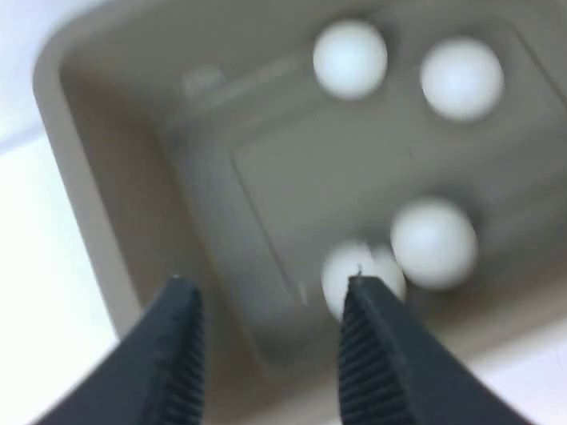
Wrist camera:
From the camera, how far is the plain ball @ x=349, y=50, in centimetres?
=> About 39.0 centimetres.
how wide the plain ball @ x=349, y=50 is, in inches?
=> About 1.6 inches.
